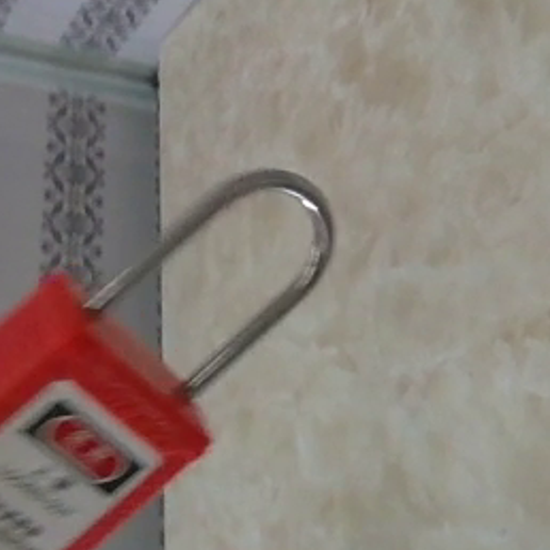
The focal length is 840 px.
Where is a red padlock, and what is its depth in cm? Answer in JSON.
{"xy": [41, 440], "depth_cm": 13.6}
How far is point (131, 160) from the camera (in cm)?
100.2
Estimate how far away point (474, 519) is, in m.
0.462
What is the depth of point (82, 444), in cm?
13.9
